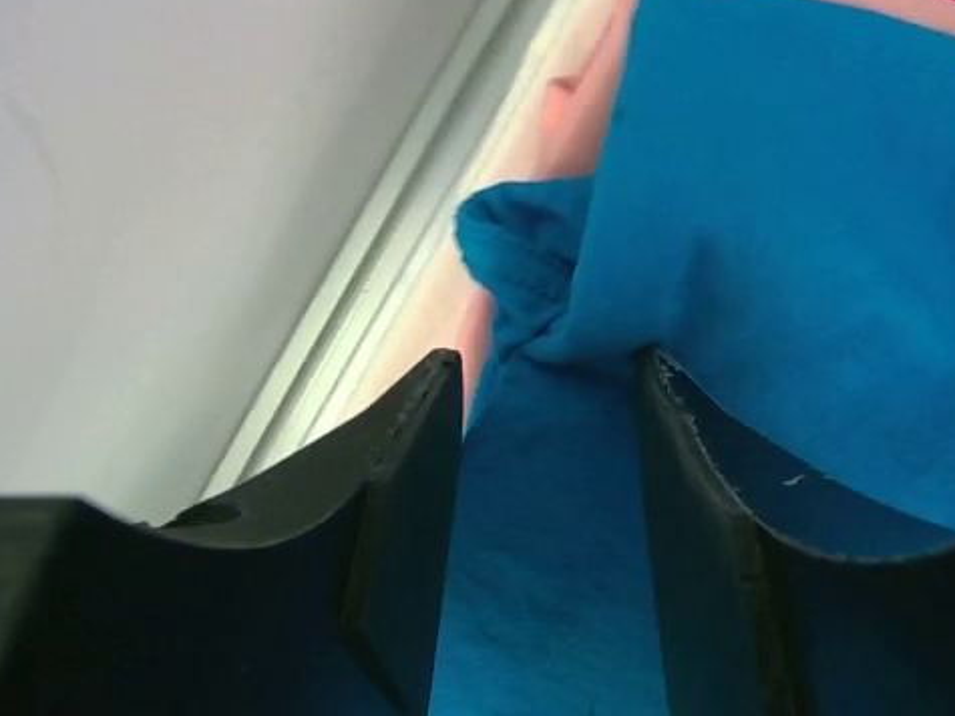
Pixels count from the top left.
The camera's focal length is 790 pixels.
What is the lateral distance, with direction, from the gripper tips to the cloth located at column 578, row 105?
6 millimetres to the right
How far must the jaws travel forward to reach the level of the cloth located at column 578, row 105?
[a] 23 millimetres [b] 48 millimetres [c] 11 millimetres
[b] 48 millimetres
